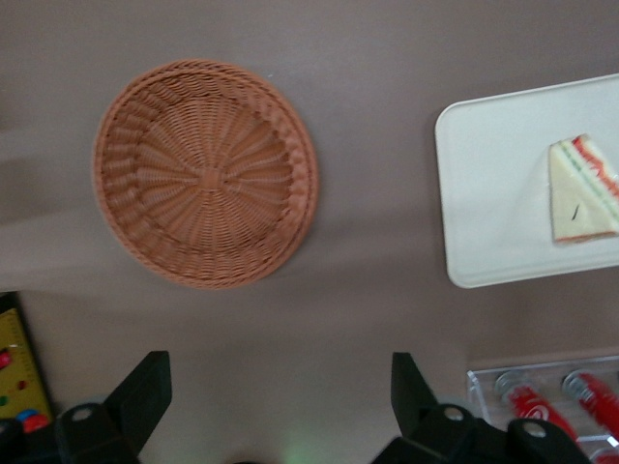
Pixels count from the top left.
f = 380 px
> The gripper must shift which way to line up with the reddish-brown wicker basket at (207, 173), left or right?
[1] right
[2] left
2
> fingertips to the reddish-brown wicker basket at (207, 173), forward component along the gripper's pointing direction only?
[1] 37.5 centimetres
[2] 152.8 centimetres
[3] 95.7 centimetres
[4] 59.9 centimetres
1
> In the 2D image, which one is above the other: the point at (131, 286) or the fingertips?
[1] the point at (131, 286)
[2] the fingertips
1
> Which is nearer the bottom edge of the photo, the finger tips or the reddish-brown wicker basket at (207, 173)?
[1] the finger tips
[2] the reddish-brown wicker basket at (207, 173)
1
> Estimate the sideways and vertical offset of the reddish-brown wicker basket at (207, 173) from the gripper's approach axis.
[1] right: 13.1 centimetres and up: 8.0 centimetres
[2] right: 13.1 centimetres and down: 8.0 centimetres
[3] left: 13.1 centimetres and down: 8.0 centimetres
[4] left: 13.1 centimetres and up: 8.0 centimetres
4
